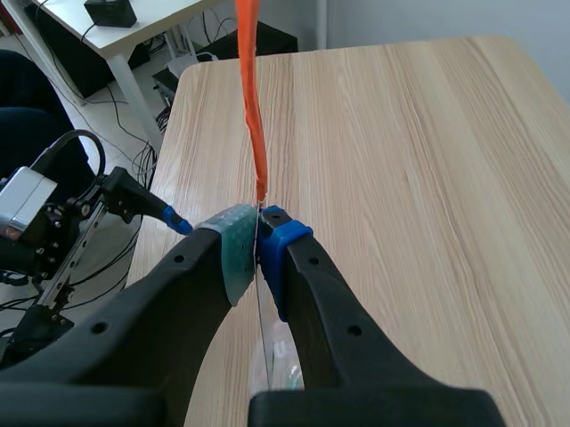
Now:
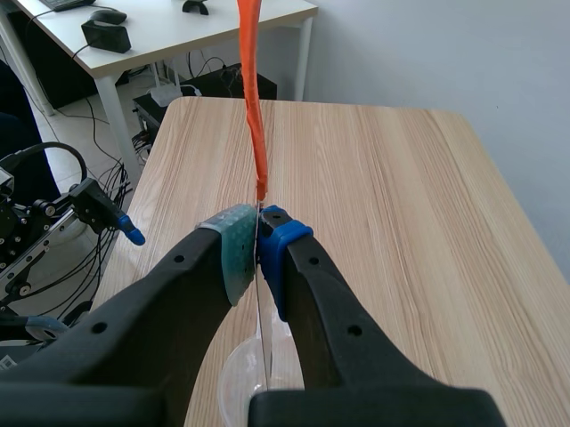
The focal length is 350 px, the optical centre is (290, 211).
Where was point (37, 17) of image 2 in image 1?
[44, 3]
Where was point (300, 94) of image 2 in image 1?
[323, 42]
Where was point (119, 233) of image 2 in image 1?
[146, 218]
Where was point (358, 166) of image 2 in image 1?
[391, 114]
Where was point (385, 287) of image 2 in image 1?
[431, 247]
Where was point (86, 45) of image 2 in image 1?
[93, 25]
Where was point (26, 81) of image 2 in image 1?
[54, 75]
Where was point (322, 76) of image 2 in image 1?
[345, 19]
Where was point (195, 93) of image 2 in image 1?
[212, 59]
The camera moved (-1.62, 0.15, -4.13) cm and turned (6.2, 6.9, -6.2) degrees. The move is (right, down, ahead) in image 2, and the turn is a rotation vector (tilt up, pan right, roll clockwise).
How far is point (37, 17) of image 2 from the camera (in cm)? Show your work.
In image 1: (44, 3)
Lens distortion: small
With the camera's turn undone = (44, 3) rotated by (-6.2, -6.9, 6.2) degrees = (17, 8)
Disparity in x = 17 − 37 = -20 px
Pixels from centre = 17 − 290 = -273 px
Depth = (focal length × move right − pixels from centre × move ahead) / disparity = (350 × (-1.62) − (-273) × (-4.13)) / (-20) = (-567 − 1127.49) / (-20) = -1694.49 / (-20) = 84.7 cm
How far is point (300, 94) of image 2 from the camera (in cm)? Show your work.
In image 1: (323, 42)
Lens distortion: small
With the camera's turn undone = (323, 42) rotated by (-6.2, -6.9, 6.2) degrees = (295, 90)
Disparity in x = 295 − 300 = -5 px, too small to triangulate
Depth by eye ≈ 135.1 cm
